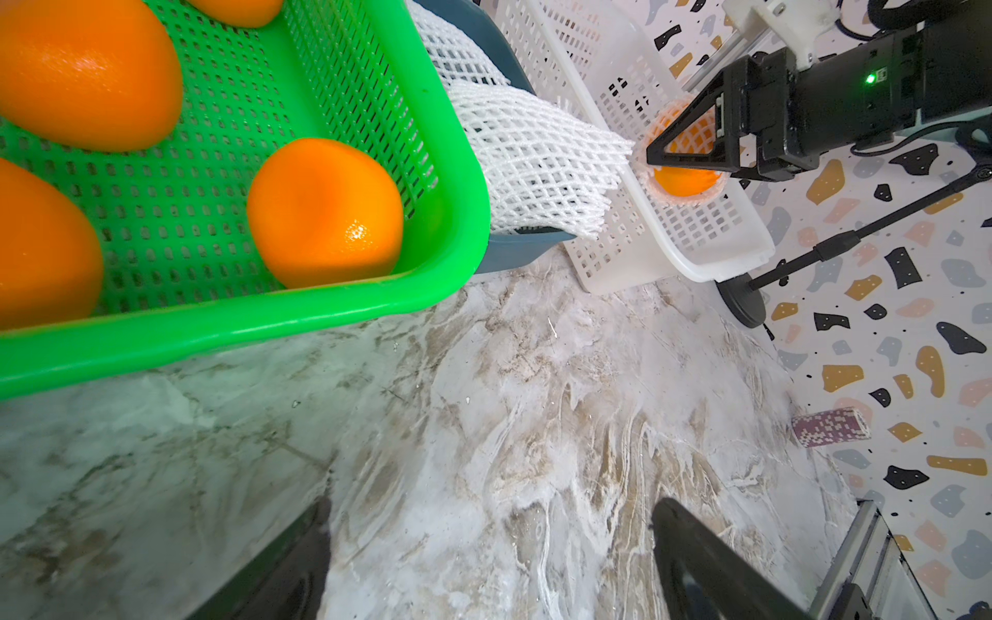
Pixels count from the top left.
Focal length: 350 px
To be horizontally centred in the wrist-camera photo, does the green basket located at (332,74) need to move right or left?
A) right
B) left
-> A
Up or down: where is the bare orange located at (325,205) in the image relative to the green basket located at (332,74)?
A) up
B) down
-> B
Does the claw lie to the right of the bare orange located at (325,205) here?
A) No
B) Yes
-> B
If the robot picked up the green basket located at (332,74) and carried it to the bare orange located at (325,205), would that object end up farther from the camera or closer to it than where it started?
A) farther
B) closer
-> B
